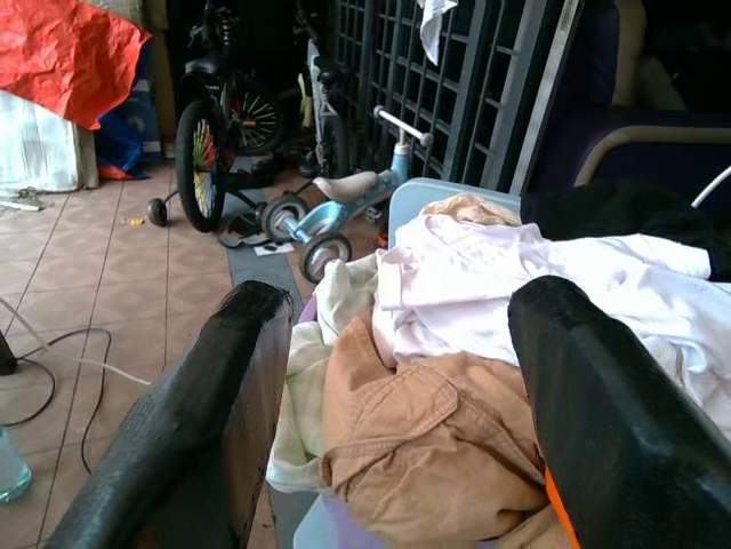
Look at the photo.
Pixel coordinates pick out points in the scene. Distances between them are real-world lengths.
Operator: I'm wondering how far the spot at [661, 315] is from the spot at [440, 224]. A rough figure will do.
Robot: Roughly 21cm.
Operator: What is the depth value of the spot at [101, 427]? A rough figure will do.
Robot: Roughly 97cm.
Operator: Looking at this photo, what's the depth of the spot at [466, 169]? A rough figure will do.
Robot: Roughly 142cm.
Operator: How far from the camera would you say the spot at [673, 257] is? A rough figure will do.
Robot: Roughly 37cm.
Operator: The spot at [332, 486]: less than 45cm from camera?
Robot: Yes.
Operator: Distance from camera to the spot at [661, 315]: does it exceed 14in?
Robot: No.
